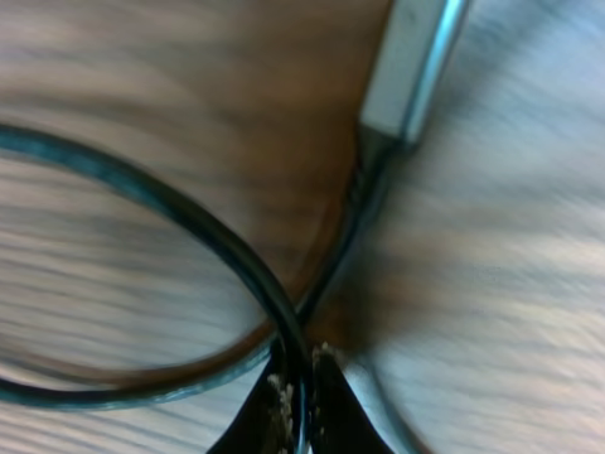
(1) Find out if point (226, 331) is farther than 5.2 centimeters from the camera
Yes or no?
Solution: yes
(2) Find out if point (503, 198) is farther than 4 centimeters from the camera
Yes or no?
Solution: yes
(3) Find out if point (124, 339) is farther than 5 centimeters from the camera
Yes or no?
Solution: yes
(4) Find out if point (265, 165) is farther than 6 centimeters from the camera
Yes or no?
Solution: yes
(5) Find out if point (528, 370) is farther than 20 centimeters from the camera
Yes or no?
Solution: no
(6) Find out if point (441, 136) is farther than 10 centimeters from the camera
Yes or no?
Solution: no
(7) Tell me the distance between the camera and point (246, 121). Use centimetres.
Solution: 7.8
(8) Calculate the distance from point (124, 339) to point (265, 165). Use centimetres.
Solution: 5.7
